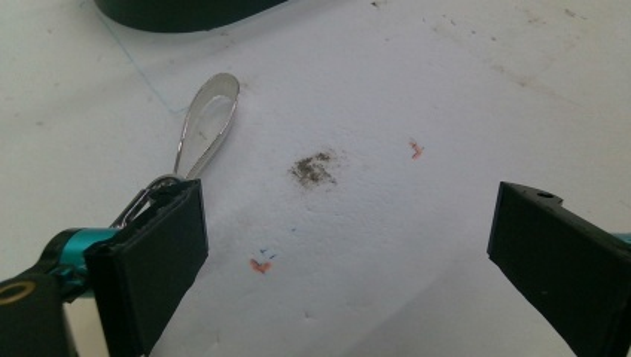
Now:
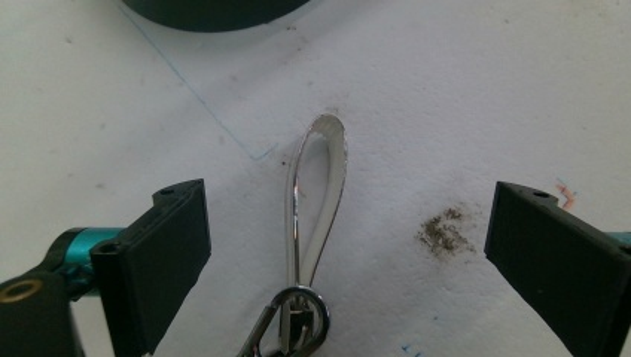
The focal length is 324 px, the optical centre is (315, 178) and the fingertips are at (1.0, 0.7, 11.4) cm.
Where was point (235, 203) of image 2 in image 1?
[149, 140]
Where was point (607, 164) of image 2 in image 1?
[450, 130]
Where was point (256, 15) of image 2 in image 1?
[199, 23]
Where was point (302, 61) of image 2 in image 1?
[227, 54]
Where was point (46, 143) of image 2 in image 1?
[4, 93]
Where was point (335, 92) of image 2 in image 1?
[247, 74]
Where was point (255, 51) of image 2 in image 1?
[193, 46]
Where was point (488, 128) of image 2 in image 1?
[362, 102]
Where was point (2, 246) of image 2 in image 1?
out of view
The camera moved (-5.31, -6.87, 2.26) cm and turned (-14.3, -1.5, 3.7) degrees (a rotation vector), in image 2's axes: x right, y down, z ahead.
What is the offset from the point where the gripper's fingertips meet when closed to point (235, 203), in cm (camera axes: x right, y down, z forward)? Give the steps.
Same point in image 1: (149, 140)
Lens distortion: small
Corrected for the turn = (149, 140) rotated by (14.3, 1.5, -3.7) degrees = (145, 66)
Parallax in y = 66 - 203 = -137 px
Pixels from centre = 66 - 178 = -112 px
Depth = (focal length × move down - pixels from centre × move ahead) / parallax = (324 × (-6.87) - (-112) × 2.26) / (-137) = (-2225.88 - (-253.12)) / (-137) = -1972.76 / (-137) = 14.4 cm
Right of the camera = (x - centre x) × depth / focal length = (235 - 315) × 14.4 / 324 = -3.6 cm
Down from the camera = (y - centre y) × depth / focal length = (203 - 178) × 14.4 / 324 = 1.1 cm
From the fingertips = (right, down, depth) - fingertips = (-3.6, 1.1, 14.4) - (1.0, 0.7, 11.4) = (-4.6, 0.4, 3.0) cm
Between the fingers? no
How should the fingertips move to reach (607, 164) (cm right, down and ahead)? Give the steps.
Same point in image 1: (450, 130)
Lens distortion: small
Corrected for the turn = (450, 130) rotated by (14.3, 1.5, -3.7) degrees = (464, 31)
Parallax in x = 464 - 607 = -143 px
Pixels from centre = 464 - 315 = 149 px
Depth = (focal length × move right - pixels from centre × move ahead) / parallax = (324 × (-5.31) - 149 × 2.26) / (-143) = (-1720.44 - 336.74) / (-143) = -2057.18 / (-143) = 14.4 cm
Right of the camera = (x - centre x) × depth / focal length = (607 - 315) × 14.4 / 324 = 13.0 cm
Down from the camera = (y - centre y) × depth / focal length = (164 - 178) × 14.4 / 324 = -0.6 cm
From the fingertips = (right, down, depth) - fingertips = (13.0, -0.6, 14.4) - (1.0, 0.7, 11.4) = (12.0, -1.3, 3.0) cm
Between the fingers? no
